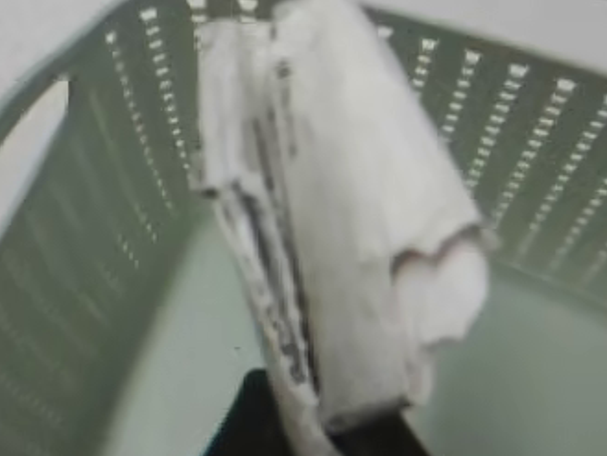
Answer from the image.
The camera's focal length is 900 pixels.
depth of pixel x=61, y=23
About 31.8 centimetres.
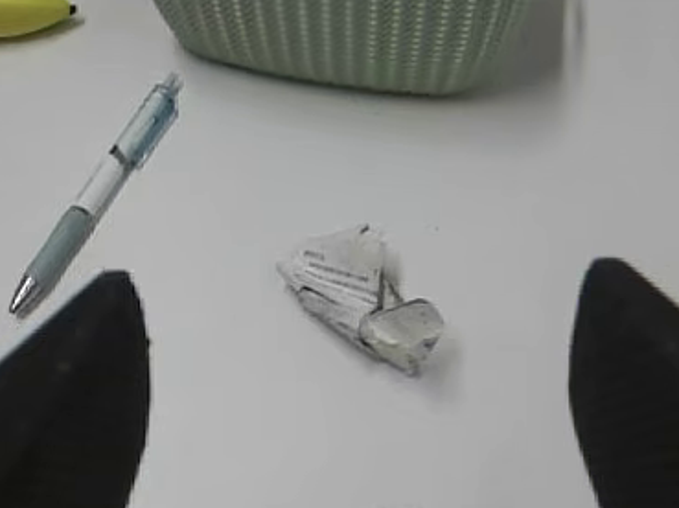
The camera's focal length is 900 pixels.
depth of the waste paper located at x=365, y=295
About 38.6 centimetres.
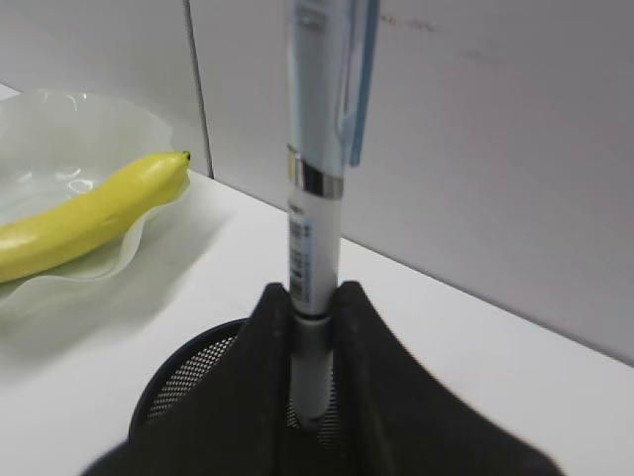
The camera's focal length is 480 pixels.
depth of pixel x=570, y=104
About 23.1 centimetres.
